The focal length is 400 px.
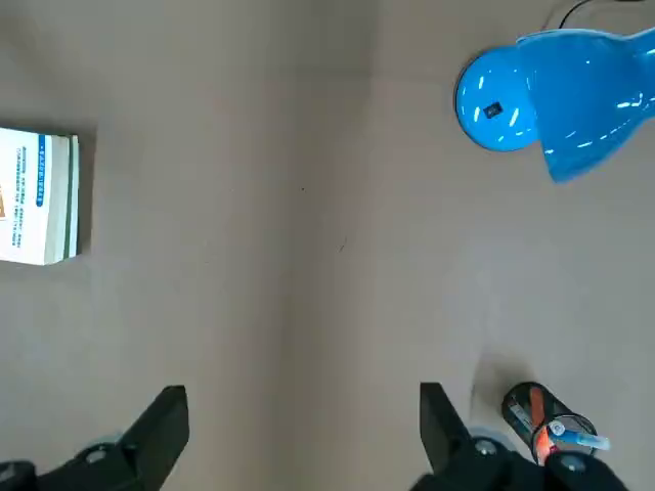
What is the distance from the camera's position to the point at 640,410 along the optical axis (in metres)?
0.620

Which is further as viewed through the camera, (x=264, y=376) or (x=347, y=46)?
(x=264, y=376)

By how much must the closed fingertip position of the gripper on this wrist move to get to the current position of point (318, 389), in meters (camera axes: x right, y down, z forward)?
(-0.007, 0.161, 0.445)

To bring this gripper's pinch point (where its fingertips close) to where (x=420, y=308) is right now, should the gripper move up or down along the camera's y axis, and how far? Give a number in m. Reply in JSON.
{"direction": "down", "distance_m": 0.036}

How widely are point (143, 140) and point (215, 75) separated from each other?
0.440 feet

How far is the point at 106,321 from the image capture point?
1.898ft

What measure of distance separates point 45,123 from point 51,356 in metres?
0.337

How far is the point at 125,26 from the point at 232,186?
0.253m

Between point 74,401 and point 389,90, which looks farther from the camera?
point 74,401

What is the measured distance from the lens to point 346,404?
0.605 metres

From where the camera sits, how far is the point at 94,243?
1.847ft

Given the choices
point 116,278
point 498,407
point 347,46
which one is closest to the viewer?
point 347,46

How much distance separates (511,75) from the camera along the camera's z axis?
524mm

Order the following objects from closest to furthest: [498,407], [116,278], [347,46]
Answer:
1. [347,46]
2. [116,278]
3. [498,407]

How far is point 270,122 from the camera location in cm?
54.6

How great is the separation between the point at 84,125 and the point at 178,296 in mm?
269

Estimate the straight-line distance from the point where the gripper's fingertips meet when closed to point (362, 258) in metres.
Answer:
0.426

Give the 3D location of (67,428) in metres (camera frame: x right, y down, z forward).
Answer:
(-0.399, 0.276, 0.599)

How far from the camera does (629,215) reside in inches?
22.73

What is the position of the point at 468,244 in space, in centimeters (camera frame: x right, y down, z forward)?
(20.3, -0.3, 57.7)

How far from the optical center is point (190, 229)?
0.564m

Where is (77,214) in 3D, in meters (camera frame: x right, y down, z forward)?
(-0.354, -0.047, 0.554)

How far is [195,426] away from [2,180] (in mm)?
427

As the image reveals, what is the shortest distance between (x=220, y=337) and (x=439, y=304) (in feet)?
1.077

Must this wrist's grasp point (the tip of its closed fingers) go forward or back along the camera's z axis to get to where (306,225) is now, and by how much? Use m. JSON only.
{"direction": "forward", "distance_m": 0.411}

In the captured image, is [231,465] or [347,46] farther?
[231,465]

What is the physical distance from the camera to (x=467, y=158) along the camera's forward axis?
0.560 meters
